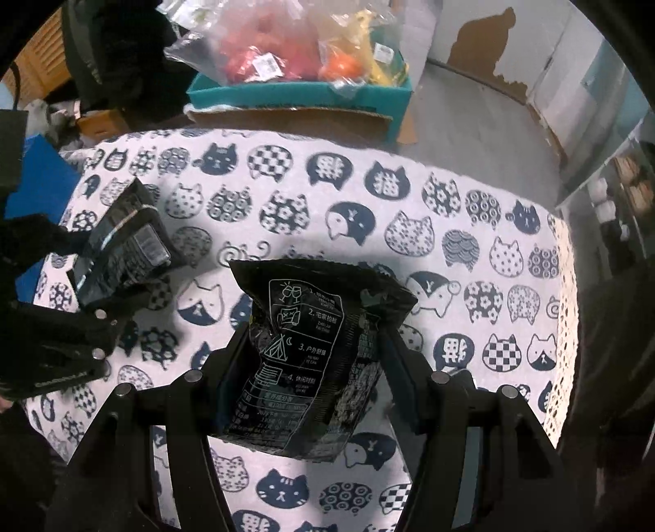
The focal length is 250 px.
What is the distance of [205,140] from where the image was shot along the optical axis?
0.213 meters

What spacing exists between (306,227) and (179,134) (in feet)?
0.586

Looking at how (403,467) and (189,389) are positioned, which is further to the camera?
(403,467)

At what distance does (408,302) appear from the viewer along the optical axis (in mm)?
107

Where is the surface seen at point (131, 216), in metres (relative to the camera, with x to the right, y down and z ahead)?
(-0.126, -0.033, 0.135)

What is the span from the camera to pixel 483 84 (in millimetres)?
936

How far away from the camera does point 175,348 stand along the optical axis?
17.3cm

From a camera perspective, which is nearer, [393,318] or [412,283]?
[393,318]

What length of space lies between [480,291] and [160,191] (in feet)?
1.019

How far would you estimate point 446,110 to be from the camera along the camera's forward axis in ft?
2.696

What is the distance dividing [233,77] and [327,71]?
0.136 metres

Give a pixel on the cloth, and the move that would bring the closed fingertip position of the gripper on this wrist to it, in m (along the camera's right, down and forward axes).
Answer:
(368, 213), offset (0.041, -0.079, 0.072)

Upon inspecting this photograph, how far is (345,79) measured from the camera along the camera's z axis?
0.280 meters

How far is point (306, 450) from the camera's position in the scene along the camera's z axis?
9.2 centimetres

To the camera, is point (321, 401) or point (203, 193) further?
point (203, 193)

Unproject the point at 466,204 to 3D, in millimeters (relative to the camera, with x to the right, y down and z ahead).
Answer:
(134, -54, 193)

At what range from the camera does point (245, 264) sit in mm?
90

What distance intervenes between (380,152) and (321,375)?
0.189 meters
